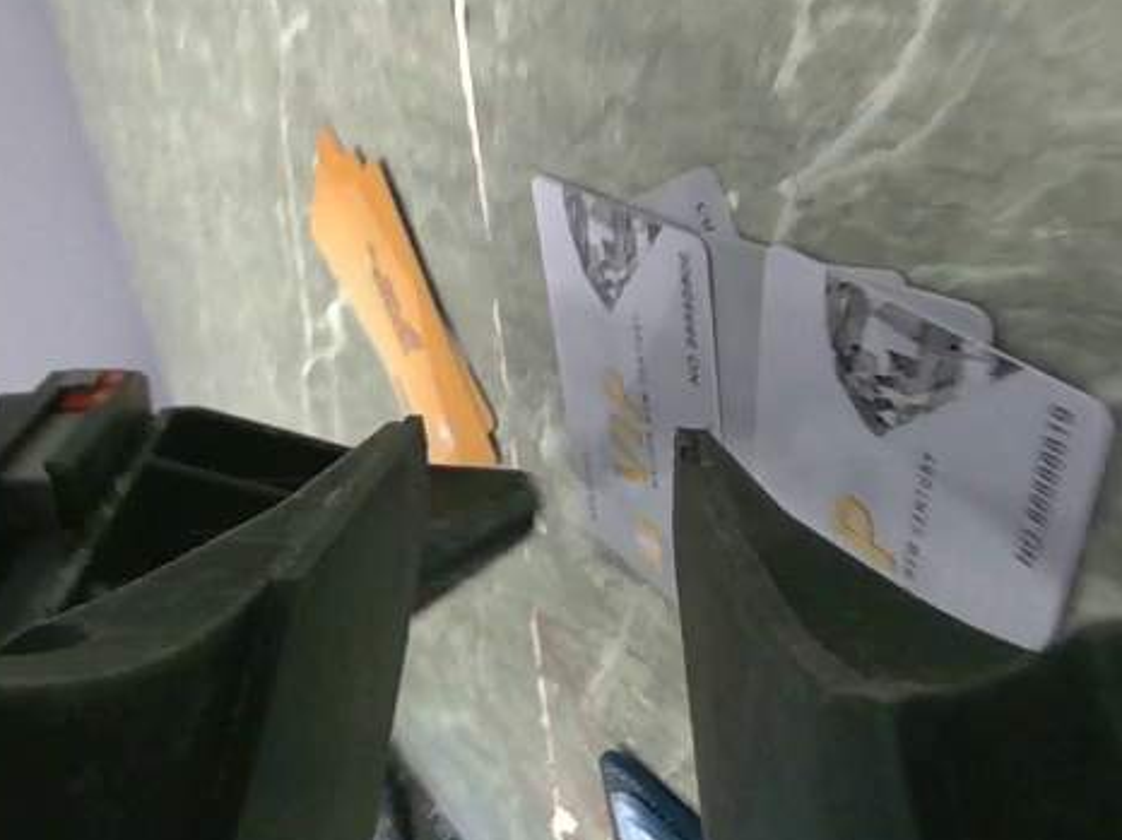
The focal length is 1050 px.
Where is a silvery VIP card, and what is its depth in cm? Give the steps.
Pixel: (930, 448)
Edge pixels: (759, 363), (1082, 539)
Size in pixels = sqrt((1082 - 759)**2 + (539 - 363)**2) = 368 px
Actual size ~ 5.3 cm
Distance = focal length * actual size / size in pixels = 1050 * 5.3 / 368 = 15.1 cm
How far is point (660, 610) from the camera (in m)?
0.227
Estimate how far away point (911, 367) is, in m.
0.140
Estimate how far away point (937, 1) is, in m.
0.119
